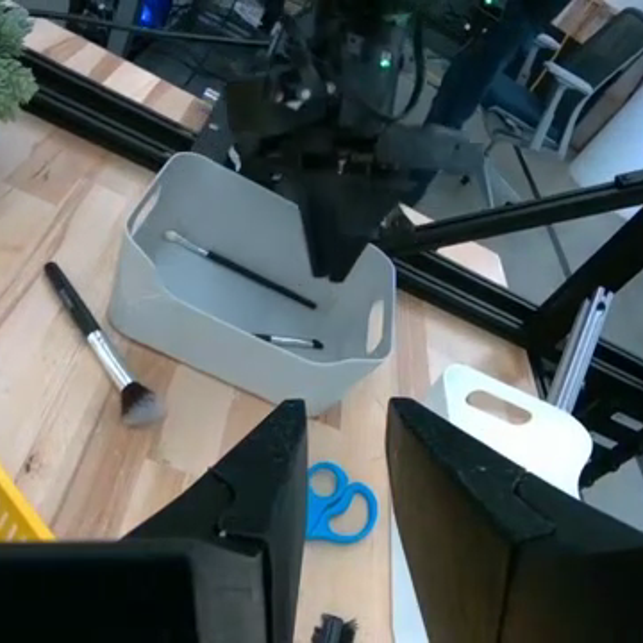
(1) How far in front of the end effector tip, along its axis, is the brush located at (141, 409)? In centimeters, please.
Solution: ~22.7 centimeters
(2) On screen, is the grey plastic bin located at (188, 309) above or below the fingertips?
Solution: Above
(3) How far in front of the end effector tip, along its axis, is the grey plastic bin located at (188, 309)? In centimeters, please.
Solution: ~25.2 centimeters
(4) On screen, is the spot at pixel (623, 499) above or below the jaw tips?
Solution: Below
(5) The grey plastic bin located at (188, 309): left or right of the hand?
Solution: Left
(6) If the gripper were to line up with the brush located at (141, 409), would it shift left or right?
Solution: Left
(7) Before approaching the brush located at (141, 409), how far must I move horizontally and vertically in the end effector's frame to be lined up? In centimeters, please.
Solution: 11.1 centimeters left; 11.7 centimeters down
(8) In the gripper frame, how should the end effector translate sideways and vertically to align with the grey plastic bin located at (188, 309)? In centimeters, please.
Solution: 8.3 centimeters left; 6.0 centimeters down
